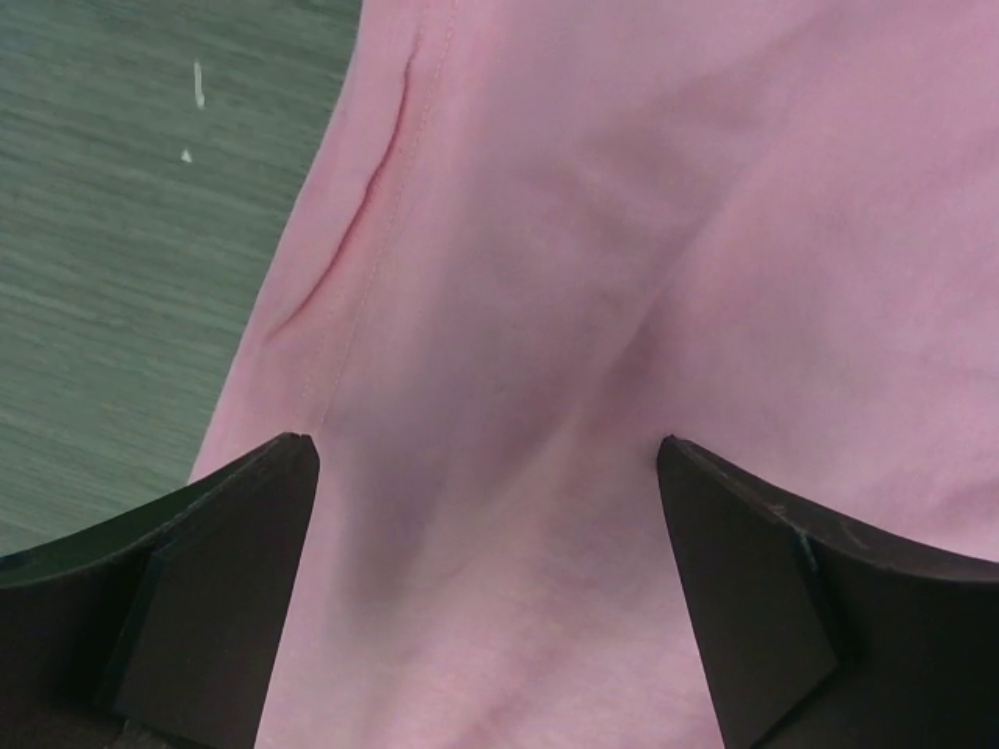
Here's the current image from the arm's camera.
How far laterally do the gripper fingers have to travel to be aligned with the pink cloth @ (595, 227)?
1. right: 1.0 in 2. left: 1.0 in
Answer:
1.
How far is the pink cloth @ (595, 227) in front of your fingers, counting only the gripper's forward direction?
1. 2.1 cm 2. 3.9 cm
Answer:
2.
